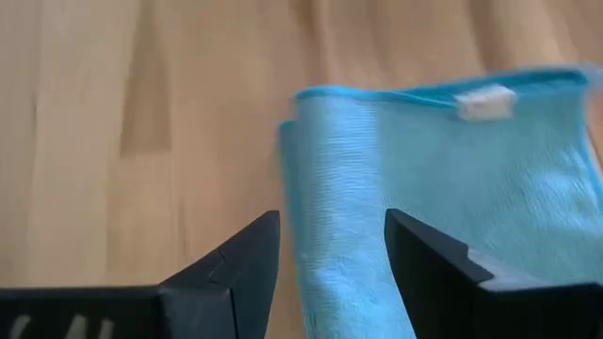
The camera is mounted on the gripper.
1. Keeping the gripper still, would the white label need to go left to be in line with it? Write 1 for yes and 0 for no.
1
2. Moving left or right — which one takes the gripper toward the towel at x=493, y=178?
right
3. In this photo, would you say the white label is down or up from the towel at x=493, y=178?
up
